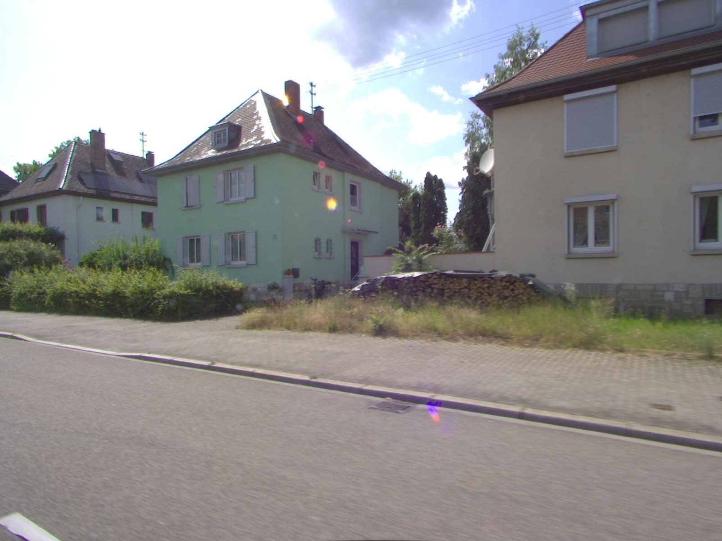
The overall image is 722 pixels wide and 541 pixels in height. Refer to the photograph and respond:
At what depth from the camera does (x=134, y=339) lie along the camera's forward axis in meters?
11.4

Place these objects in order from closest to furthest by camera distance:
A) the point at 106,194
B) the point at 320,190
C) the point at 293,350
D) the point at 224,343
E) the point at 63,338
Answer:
the point at 293,350 < the point at 224,343 < the point at 63,338 < the point at 320,190 < the point at 106,194

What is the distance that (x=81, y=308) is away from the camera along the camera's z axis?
17.9 m

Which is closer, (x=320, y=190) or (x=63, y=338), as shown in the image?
(x=63, y=338)

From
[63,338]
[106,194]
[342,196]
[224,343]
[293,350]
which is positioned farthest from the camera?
[106,194]

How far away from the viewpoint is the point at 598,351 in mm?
7971

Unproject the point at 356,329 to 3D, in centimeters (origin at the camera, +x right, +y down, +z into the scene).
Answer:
(-11, 144, 1112)

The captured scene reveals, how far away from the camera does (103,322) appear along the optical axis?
14587 mm

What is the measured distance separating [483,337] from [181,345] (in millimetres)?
6741

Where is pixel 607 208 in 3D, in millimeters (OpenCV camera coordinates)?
(7562, -1833, 13356)

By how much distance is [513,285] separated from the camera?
38.8ft

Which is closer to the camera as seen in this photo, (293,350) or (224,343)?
(293,350)

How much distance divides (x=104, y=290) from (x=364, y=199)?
45.4 feet

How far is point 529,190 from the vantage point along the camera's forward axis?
14.2 m

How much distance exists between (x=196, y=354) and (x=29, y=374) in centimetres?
259

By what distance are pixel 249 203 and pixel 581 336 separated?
1647 centimetres

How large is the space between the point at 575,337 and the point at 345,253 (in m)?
16.4

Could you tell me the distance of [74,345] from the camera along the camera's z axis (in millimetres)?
10650

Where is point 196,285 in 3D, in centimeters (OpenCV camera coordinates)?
(-583, 51, 1594)

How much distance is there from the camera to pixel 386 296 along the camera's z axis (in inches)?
543

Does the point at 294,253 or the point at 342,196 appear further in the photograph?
the point at 342,196

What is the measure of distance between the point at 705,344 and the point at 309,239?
16633 mm

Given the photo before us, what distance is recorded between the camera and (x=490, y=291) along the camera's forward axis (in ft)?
39.1
